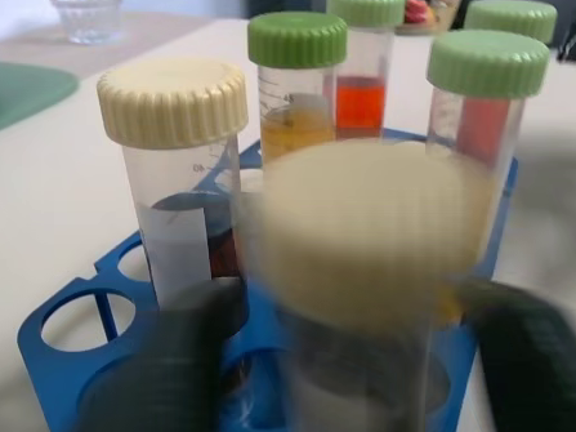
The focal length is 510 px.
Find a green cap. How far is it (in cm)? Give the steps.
Position in the image: (282, 39)
Edges: (248, 40), (345, 40)
Size in the image = 345 - 248 = 97 px
Actual size ~ 3.2 cm
Distance from the camera = focal length * actual size / size in the image = 510 * 3.2 / 97 = 16.8 cm
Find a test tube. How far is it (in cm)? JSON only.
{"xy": [371, 10], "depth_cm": 20.9}
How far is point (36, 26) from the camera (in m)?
0.655
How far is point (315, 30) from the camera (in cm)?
15.9
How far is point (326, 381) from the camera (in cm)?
8.3
